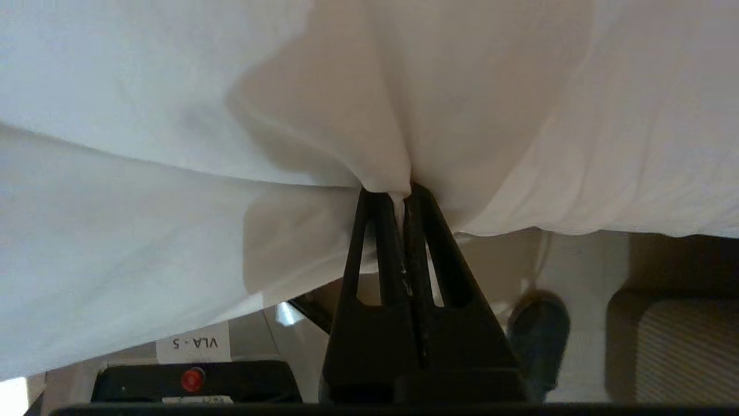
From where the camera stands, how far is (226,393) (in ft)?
1.647

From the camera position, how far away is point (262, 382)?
504 mm

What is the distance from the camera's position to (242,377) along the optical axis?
1.667 ft

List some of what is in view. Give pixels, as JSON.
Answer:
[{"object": "duvet", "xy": [173, 115]}]
